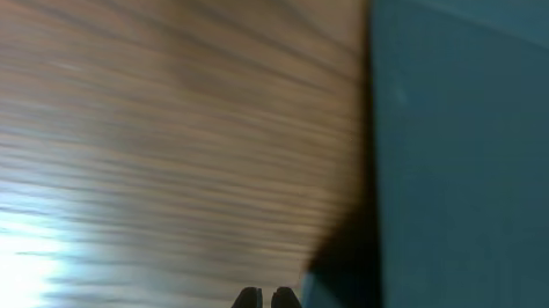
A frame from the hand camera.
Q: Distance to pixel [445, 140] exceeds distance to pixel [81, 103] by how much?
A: 3.2 cm, approximately.
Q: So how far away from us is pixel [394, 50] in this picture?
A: Looks like 20.0 cm.
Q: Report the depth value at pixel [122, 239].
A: Looks like 18.7 cm.
